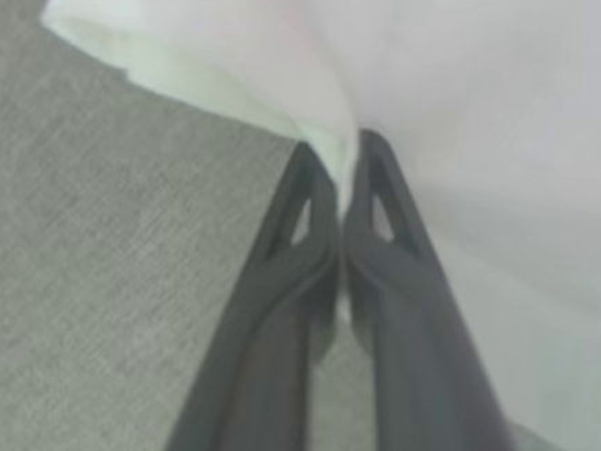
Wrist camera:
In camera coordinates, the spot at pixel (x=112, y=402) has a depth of 7.6 inches.
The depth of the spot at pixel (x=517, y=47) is 5.0 inches.
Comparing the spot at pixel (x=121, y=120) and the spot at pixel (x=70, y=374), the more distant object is the spot at pixel (x=70, y=374).
